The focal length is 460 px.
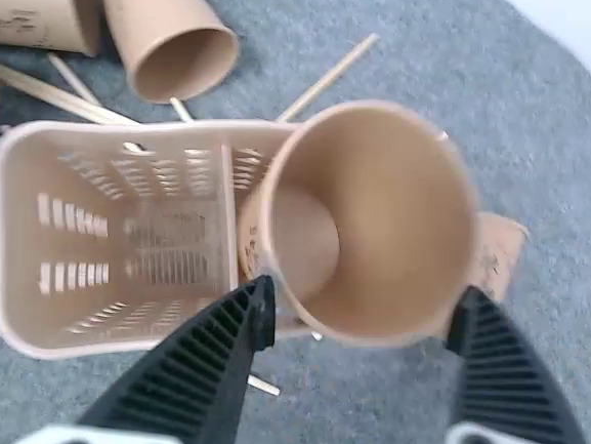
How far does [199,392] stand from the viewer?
0.297ft

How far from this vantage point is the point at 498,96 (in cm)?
39.2

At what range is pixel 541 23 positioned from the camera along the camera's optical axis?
0.41 metres

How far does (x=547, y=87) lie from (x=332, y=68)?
0.666 ft

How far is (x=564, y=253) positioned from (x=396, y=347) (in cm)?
17.3

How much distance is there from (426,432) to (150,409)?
11.81 inches

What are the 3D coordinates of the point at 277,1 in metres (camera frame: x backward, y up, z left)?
(-0.353, 0.168, 0.014)

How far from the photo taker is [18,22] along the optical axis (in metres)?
0.26

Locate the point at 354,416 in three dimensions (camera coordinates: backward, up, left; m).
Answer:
(-0.322, -0.136, -0.041)

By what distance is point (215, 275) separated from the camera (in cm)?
30.3

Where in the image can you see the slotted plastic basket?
(37, 238)

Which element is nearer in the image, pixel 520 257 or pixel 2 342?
pixel 2 342

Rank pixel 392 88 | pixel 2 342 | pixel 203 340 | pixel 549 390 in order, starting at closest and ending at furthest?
pixel 549 390
pixel 203 340
pixel 2 342
pixel 392 88

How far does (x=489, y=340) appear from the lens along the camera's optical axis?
0.10 metres

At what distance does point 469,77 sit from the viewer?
0.39 metres

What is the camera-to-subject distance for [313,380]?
1.047 ft

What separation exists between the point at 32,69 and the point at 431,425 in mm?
366

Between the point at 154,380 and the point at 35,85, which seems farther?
the point at 35,85
